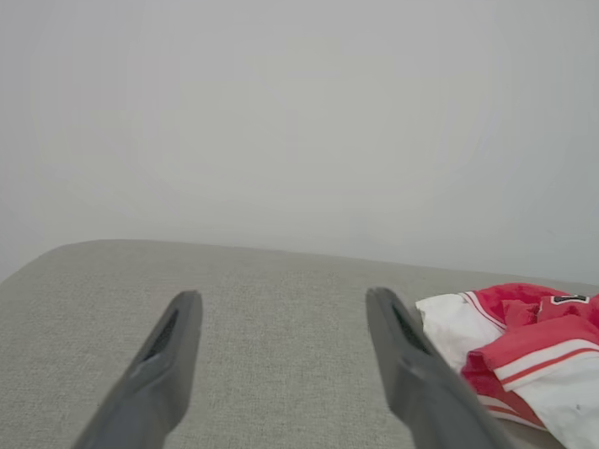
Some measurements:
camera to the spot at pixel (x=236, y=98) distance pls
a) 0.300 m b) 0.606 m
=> b
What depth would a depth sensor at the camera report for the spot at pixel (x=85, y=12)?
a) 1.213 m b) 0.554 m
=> b
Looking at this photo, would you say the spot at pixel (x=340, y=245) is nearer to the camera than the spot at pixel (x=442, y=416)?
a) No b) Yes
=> a
